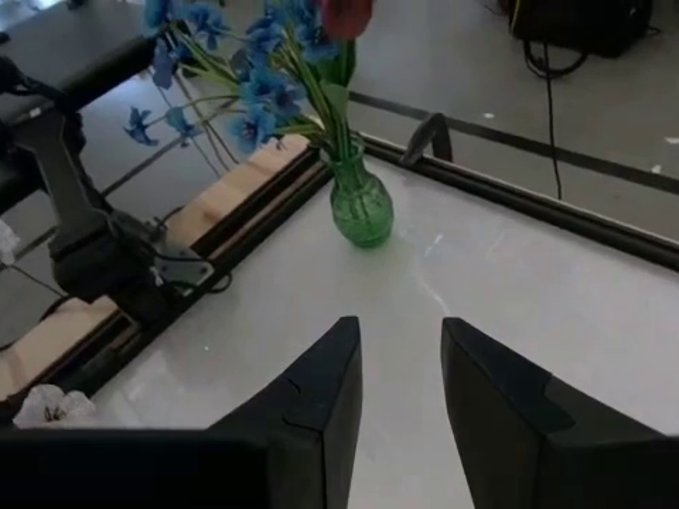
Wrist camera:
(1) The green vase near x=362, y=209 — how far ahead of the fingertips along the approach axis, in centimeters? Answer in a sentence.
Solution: Only counting the approach direction, the green vase near x=362, y=209 is forward of the fingertip plane by 42 centimeters.
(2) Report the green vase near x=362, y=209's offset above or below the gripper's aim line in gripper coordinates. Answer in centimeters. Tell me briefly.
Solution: Move 8 centimeters down.
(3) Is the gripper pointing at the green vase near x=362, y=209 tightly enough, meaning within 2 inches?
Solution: no
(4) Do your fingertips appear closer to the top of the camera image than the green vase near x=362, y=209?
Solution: No.
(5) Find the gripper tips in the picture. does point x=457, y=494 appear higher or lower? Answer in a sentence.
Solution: Point x=457, y=494 is lower in the picture.
